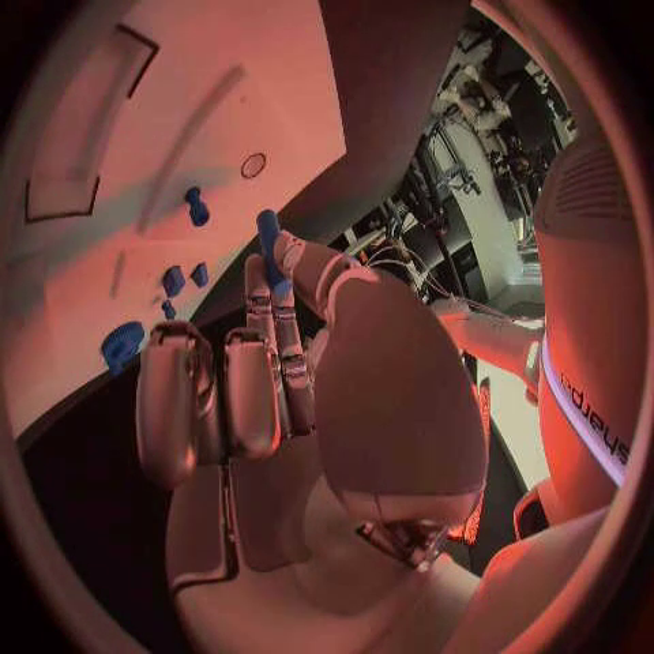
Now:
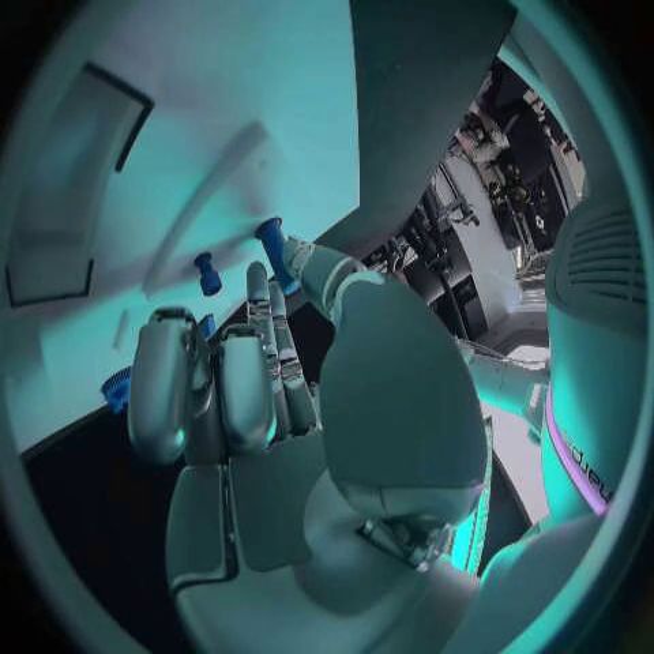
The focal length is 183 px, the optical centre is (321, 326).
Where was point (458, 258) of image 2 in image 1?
[458, 226]
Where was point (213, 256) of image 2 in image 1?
[202, 191]
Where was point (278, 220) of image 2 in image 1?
[263, 157]
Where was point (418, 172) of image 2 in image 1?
[407, 122]
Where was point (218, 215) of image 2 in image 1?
[206, 149]
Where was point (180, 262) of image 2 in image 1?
[172, 196]
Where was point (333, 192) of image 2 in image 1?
[316, 135]
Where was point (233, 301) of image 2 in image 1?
[226, 252]
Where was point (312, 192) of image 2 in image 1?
[295, 133]
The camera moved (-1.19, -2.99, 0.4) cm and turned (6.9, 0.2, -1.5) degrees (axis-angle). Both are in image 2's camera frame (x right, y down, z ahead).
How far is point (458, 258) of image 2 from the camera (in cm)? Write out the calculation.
Same point in image 1: (458, 226)
Lens distortion: too large to triangulate
Depth ≈ 113.2 cm
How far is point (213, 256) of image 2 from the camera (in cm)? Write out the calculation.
Same point in image 1: (202, 191)
Lens distortion: too large to triangulate
Depth ≈ 10.9 cm
